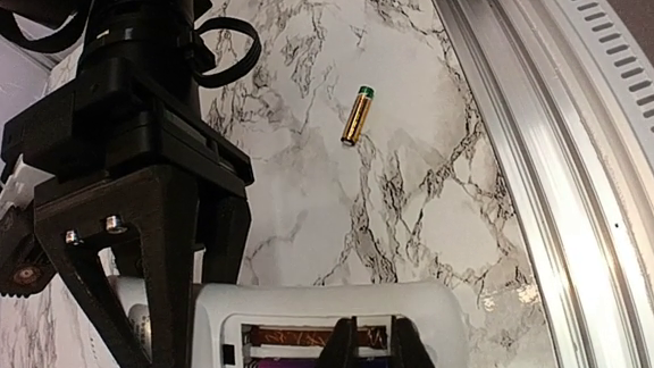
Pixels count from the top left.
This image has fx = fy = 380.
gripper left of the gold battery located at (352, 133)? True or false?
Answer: False.
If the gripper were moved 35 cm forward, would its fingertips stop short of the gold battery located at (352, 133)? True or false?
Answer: False.
